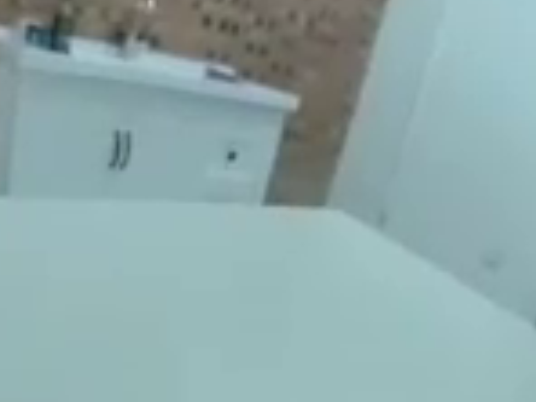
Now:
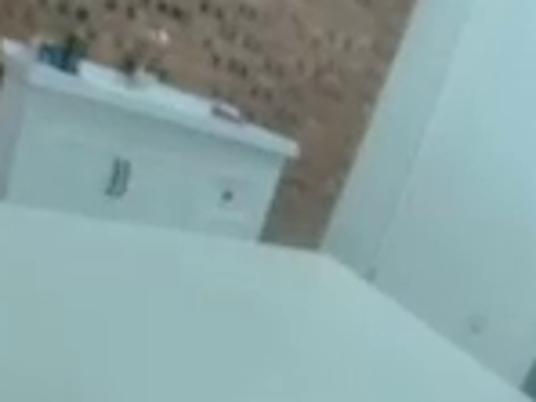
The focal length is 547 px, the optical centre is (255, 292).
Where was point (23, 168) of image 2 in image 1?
[23, 151]
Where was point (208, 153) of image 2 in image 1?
[207, 116]
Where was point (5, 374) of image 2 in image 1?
[21, 371]
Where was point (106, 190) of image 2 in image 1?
[109, 163]
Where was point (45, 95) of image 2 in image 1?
[37, 77]
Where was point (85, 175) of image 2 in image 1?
[86, 151]
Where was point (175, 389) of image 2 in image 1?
[190, 366]
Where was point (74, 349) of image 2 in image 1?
[87, 337]
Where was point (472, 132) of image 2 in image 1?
[473, 68]
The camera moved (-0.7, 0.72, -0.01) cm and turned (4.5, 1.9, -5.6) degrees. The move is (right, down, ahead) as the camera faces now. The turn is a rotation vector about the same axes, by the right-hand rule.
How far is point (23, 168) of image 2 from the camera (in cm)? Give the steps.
In image 1: (23, 151)
Lens distortion: too large to triangulate
Estimated depth ~ 147.7 cm
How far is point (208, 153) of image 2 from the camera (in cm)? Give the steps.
In image 1: (207, 116)
Lens distortion: small
Without the rotation = (207, 116) rotated by (-4.5, -1.9, 5.6) degrees = (205, 157)
Parallax in y = 157 - 153 = 4 px, too small to triangulate
Estimated depth ~ 178.2 cm
